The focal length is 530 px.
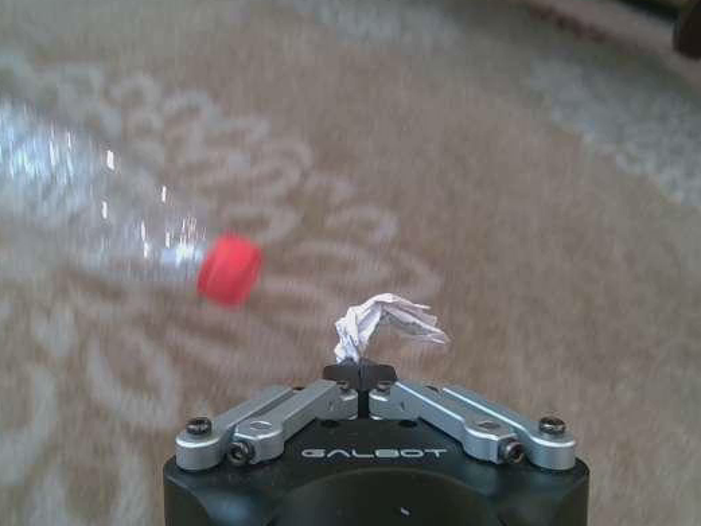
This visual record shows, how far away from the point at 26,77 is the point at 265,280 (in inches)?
9.76

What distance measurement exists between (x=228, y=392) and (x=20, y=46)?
342 mm

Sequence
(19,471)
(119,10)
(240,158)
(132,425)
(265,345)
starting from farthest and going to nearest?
(119,10) → (240,158) → (265,345) → (132,425) → (19,471)

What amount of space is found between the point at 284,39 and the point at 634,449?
49.2cm

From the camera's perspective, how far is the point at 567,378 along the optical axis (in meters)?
0.303

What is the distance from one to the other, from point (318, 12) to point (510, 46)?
0.327 m

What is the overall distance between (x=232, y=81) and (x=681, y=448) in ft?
1.367

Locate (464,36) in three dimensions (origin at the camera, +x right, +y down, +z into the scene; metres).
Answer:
(0.169, -0.335, 0.775)

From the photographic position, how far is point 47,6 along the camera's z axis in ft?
1.487

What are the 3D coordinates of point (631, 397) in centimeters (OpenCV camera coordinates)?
(16.2, 7.7, 30.9)

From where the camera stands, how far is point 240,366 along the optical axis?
24.0 centimetres

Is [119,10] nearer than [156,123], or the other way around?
[156,123]

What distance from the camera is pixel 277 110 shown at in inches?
17.21

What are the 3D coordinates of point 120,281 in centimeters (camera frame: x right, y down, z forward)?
(-11.2, 0.9, 25.2)

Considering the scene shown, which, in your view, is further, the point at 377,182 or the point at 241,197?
the point at 377,182

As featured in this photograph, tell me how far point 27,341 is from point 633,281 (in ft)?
1.301

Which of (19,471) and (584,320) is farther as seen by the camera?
(584,320)

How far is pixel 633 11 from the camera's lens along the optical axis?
149.6 cm

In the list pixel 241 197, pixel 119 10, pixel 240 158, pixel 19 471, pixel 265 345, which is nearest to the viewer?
pixel 19 471

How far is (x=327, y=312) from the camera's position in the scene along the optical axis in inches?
11.11

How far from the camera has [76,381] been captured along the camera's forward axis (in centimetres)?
20.9

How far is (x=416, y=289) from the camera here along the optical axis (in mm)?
318

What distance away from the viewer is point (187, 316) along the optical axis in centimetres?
25.0
